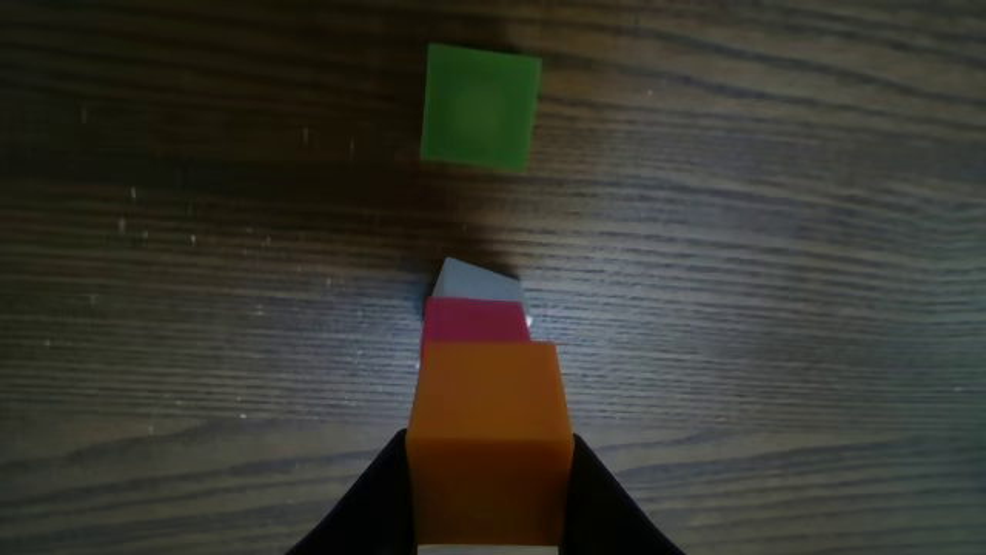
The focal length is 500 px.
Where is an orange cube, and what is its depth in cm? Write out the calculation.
Location: (490, 444)
Endpoints: (407, 444), (572, 444)
Size in pixels = 572 - 407 = 165 px
Real size: about 2.7 cm
Distance from the camera = focal length * real size / size in pixels = 500 * 2.7 / 165 = 8.2 cm
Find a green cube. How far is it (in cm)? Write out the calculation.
Location: (481, 91)
Endpoints: (472, 163), (485, 51)
Size in pixels = sqrt((485 - 472)^2 + (163 - 51)^2) = 113 px
Real size: about 2.5 cm
Distance from the camera = focal length * real size / size in pixels = 500 * 2.5 / 113 = 11.1 cm
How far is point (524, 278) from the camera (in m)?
0.16
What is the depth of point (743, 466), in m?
0.19
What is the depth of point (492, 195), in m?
0.15
